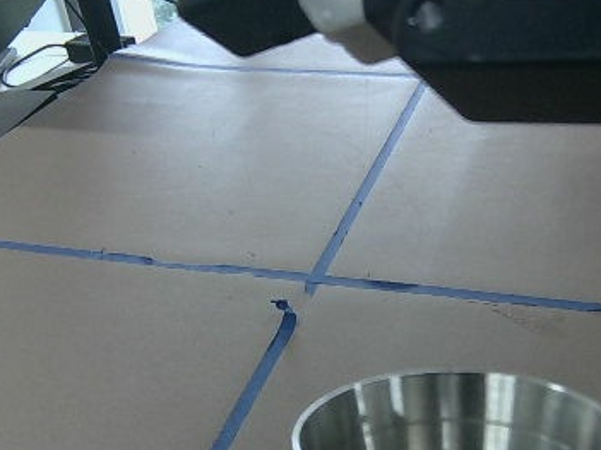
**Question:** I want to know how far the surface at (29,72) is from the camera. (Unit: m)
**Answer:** The camera's distance to the surface at (29,72) comes out to 1.309 metres.

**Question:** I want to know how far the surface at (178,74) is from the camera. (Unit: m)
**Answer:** The camera's distance to the surface at (178,74) comes out to 0.985 metres.

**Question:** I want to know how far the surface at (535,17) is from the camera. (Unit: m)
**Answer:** The camera's distance to the surface at (535,17) comes out to 0.149 metres.

